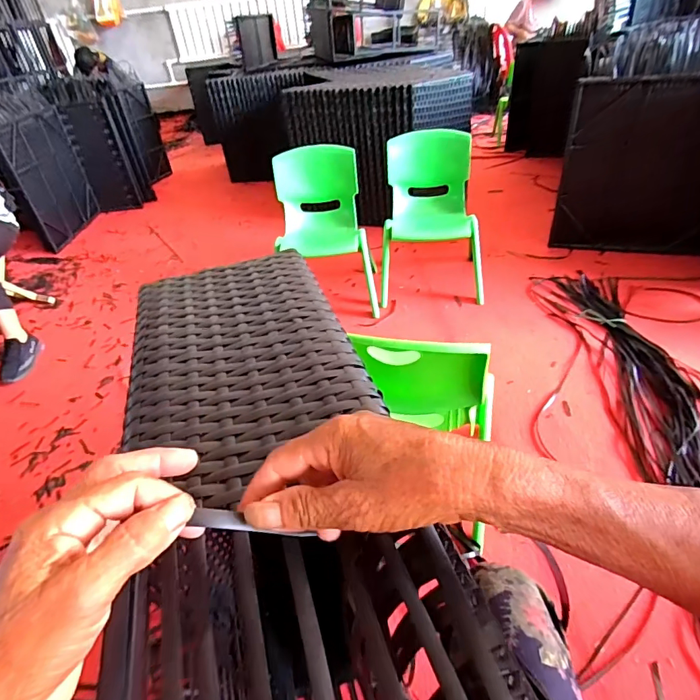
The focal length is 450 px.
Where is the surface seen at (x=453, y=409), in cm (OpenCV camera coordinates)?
(17.5, 10.1, 76.7)

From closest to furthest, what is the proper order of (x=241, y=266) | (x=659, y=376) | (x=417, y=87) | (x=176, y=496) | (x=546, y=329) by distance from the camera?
1. (x=176, y=496)
2. (x=241, y=266)
3. (x=659, y=376)
4. (x=546, y=329)
5. (x=417, y=87)

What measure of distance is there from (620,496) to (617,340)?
136.0cm

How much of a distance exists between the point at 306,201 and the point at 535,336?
90.8 centimetres

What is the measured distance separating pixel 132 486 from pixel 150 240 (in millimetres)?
2444

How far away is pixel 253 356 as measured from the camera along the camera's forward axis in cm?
37.9

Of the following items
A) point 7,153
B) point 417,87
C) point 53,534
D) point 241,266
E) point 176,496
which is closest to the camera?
point 53,534

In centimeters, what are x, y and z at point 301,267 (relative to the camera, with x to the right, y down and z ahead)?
(-5.4, -9.2, 50.3)

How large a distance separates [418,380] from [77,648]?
608 mm

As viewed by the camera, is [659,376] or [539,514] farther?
[659,376]

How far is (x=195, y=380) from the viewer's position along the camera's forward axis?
359 mm

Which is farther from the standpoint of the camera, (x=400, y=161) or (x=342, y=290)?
(x=342, y=290)

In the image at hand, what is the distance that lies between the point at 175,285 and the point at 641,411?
3.787 feet

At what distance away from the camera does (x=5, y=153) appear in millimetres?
2076

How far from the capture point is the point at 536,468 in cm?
19.7

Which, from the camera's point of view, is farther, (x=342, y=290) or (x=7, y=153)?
(x=7, y=153)

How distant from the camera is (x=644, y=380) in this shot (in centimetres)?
121.3

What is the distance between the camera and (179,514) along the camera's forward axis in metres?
0.213

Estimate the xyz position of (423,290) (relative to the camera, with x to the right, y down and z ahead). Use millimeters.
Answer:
(275, -225, 1693)

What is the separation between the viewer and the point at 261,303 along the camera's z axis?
44.5 centimetres

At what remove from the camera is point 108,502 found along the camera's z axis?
0.205m

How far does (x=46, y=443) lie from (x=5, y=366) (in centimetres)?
43.6

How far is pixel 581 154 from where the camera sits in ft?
5.275
